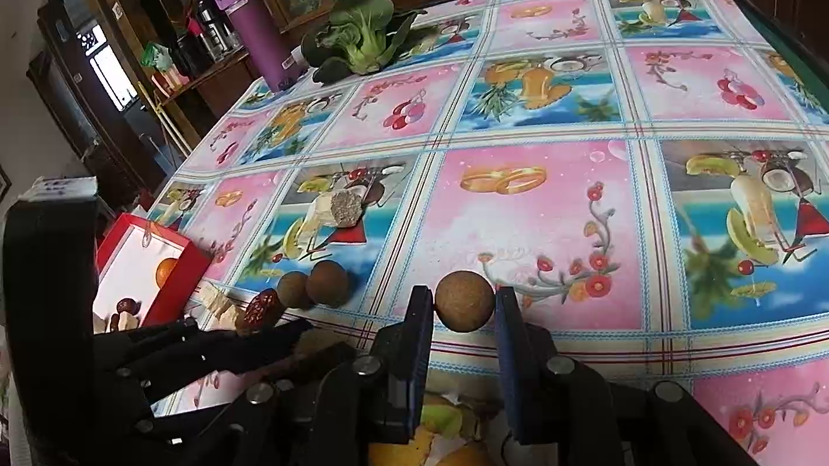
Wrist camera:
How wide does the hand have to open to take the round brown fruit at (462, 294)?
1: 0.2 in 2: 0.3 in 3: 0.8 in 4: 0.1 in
3
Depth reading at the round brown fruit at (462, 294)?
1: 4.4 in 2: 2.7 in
1
